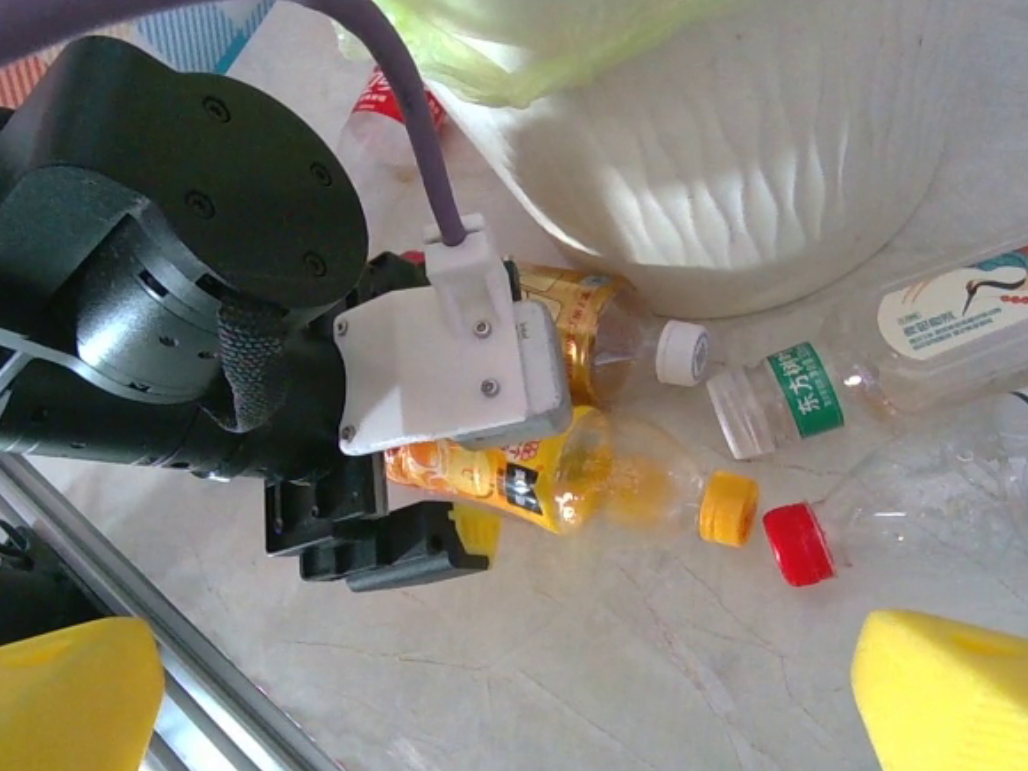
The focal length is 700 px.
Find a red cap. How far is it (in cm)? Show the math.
Location: (798, 541)
Opposite edges: (783, 505), (814, 584)
Apparent size = sqrt((814 - 783)**2 + (584 - 505)**2) = 85 px
Physical size ~ 3.2 cm
Depth = focal length * physical size / apparent size = 700 * 3.2 / 85 = 26.4 cm
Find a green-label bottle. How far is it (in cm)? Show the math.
Location: (807, 396)
Opposite edges: (880, 289), (922, 410)
Apparent size = sqrt((922 - 880)**2 + (410 - 289)**2) = 128 px
Physical size ~ 5.3 cm
Depth = focal length * physical size / apparent size = 700 * 5.3 / 128 = 29.0 cm
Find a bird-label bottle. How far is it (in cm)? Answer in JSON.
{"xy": [970, 305], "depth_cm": 26.3}
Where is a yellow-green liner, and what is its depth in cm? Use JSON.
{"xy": [521, 22], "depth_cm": 19.7}
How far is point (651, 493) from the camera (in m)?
0.344
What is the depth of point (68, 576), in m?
0.508
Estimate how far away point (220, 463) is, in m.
0.221
